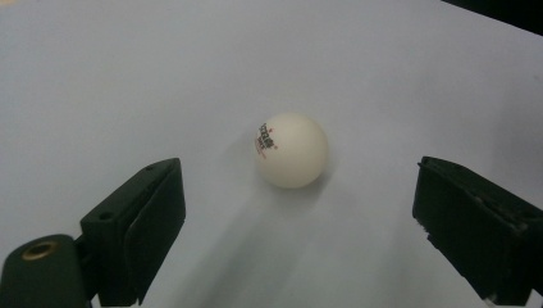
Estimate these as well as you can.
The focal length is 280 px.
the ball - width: 36 millimetres
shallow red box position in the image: shallow red box not visible
